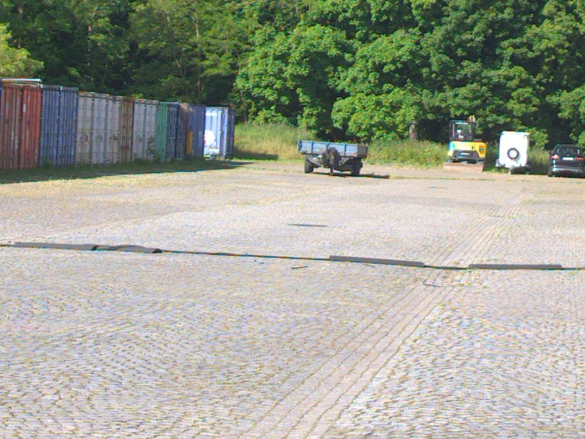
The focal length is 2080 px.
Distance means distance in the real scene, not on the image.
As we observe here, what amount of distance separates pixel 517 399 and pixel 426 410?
0.87 m

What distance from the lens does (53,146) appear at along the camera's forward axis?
62.2 meters

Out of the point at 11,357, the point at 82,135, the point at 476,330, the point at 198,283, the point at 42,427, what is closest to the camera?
the point at 42,427

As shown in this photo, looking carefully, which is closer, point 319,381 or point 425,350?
point 319,381

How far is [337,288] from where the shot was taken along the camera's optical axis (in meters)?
21.6

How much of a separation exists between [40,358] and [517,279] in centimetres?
1234

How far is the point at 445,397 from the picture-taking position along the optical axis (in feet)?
41.6

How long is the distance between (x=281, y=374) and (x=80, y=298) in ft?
17.2

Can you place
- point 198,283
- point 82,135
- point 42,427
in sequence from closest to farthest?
point 42,427, point 198,283, point 82,135

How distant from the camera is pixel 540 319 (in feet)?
62.0

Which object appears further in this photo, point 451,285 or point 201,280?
point 451,285

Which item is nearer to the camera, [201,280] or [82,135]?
[201,280]

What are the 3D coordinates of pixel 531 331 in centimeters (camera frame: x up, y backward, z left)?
(-93, -1750, -201)

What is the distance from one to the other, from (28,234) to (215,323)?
12799 mm

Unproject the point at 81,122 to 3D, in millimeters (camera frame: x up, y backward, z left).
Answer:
(3063, -66049, 6718)

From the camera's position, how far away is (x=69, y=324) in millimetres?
15781

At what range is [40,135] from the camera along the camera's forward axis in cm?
6089

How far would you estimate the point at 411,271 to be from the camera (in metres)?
25.5

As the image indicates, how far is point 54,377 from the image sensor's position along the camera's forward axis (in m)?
12.3

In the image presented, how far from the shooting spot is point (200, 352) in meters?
14.5

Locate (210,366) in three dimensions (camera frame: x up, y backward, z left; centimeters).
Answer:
(-95, -1359, 53)

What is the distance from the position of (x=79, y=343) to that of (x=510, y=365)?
3.08 m

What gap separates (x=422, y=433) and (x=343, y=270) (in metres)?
13.5
